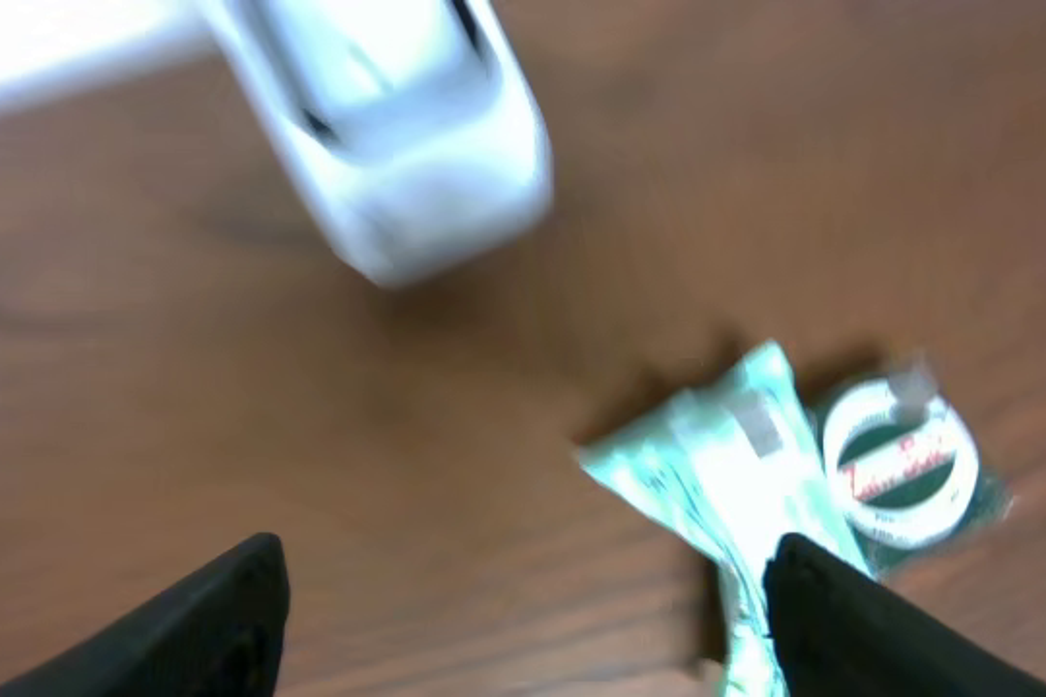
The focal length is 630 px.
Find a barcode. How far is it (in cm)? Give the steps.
Position in the image: (746, 405)
Edges: (742, 395), (774, 452)
Apparent size = √((774 - 742)² + (452 - 395)²) = 65 px
True size ≈ 2.1 cm
Distance = focal length × true size / apparent size = 630 × 2.1 / 65 = 20.4 cm
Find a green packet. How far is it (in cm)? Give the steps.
Position in the image: (919, 492)
Edges: (856, 378), (946, 542)
Apparent size = √((946 - 856)² + (542 - 378)²) = 187 px
True size ≈ 6.2 cm
Distance = focal length × true size / apparent size = 630 × 6.2 / 187 = 20.9 cm
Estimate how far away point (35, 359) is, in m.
0.24
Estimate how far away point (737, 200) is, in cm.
26.2
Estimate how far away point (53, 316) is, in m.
0.24
